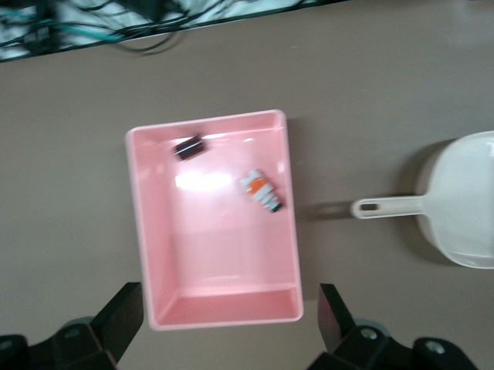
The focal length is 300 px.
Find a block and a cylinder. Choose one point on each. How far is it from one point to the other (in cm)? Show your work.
Block: at (260, 190), depth ≈ 53.3 cm
Cylinder: at (189, 147), depth ≈ 53.9 cm
Difference in the image plane ≈ 14.9 cm
Depth difference = 53.9 − 53.3 = 0.6 cm
Distance = √(difference in the image plane² + depth difference²) = √(14.9² + 0.6²) = 14.9 cm
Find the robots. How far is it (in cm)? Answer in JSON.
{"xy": [117, 322], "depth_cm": 12.3}
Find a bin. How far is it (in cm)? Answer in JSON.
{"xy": [199, 247], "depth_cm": 56.5}
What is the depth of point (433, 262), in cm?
53.6
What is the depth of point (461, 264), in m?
0.520
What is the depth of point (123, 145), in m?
0.567
